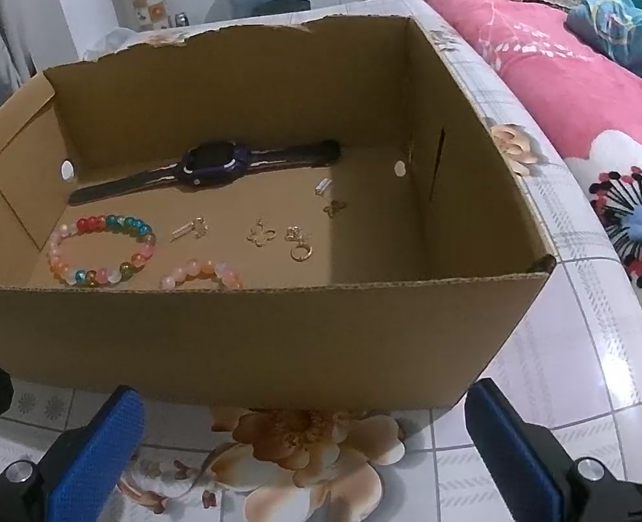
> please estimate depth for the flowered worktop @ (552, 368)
About 7.2 inches.
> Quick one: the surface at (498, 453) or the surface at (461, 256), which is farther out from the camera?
The surface at (461, 256).
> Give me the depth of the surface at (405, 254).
About 9.7 inches.
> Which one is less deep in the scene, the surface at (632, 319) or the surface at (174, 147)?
The surface at (632, 319).
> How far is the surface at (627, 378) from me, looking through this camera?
About 6.6 inches.
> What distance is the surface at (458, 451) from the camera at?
About 6.6 inches.
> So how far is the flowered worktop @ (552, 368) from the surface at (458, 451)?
About 2.7 inches.
